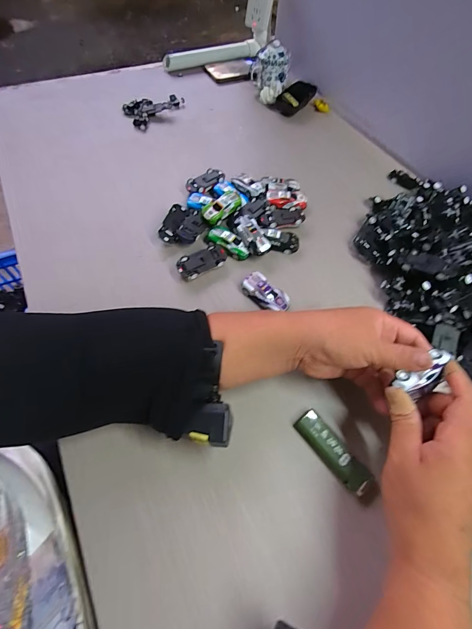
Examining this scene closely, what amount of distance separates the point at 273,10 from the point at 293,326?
0.72 metres

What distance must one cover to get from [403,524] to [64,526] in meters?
0.28

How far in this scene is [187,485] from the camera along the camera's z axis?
1.090 ft

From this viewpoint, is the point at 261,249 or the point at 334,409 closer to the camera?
the point at 334,409

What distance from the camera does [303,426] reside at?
34.3 centimetres

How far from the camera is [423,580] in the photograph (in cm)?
23.6

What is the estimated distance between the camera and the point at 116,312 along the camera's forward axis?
331 mm

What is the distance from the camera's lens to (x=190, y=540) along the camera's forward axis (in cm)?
31.9

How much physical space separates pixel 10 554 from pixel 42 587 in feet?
0.26

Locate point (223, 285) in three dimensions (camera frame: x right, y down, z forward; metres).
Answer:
(-0.015, -0.044, 0.421)

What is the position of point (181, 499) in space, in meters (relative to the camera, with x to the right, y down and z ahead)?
(-0.047, 0.155, 0.329)

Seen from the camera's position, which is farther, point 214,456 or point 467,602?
point 214,456

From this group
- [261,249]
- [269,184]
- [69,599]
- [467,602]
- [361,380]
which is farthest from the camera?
[269,184]

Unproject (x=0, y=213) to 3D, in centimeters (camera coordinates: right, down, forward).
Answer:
(-99.9, -45.3, 140.8)

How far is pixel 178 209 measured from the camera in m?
0.45

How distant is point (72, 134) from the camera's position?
1.767 feet

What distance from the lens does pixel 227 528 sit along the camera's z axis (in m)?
0.32

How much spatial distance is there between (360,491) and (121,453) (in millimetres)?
217

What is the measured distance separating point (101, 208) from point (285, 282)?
11.53 inches

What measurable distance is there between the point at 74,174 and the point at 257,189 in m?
0.29

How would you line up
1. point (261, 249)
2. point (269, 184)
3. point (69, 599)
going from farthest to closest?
point (269, 184)
point (261, 249)
point (69, 599)

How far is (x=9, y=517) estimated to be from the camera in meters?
0.23

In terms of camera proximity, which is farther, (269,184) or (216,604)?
(269,184)
